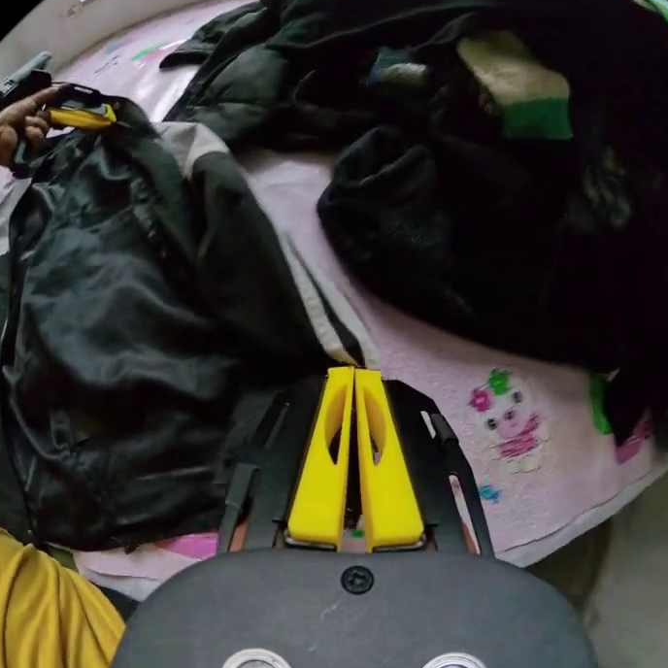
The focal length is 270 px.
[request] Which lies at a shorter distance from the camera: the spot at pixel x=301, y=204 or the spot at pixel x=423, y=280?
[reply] The spot at pixel x=423, y=280
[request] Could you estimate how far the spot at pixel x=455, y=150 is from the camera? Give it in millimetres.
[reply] 237 mm
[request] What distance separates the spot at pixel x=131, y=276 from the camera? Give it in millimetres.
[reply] 279 mm
